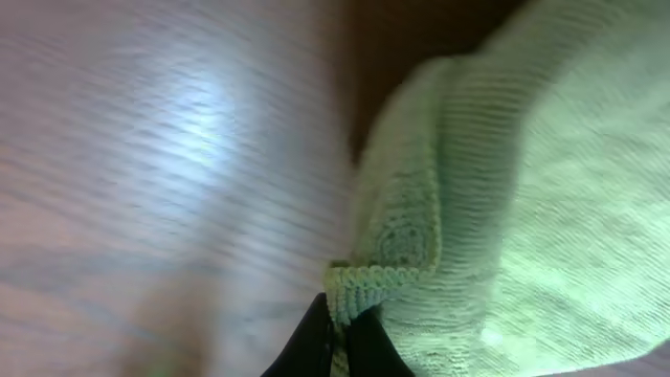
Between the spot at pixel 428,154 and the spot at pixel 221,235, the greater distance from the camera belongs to the spot at pixel 221,235.
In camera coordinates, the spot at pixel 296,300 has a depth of 169 millimetres.
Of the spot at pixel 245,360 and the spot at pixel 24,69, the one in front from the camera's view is the spot at pixel 24,69.
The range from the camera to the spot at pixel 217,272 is 158 millimetres.
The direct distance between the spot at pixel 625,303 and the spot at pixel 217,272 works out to 194 millimetres.
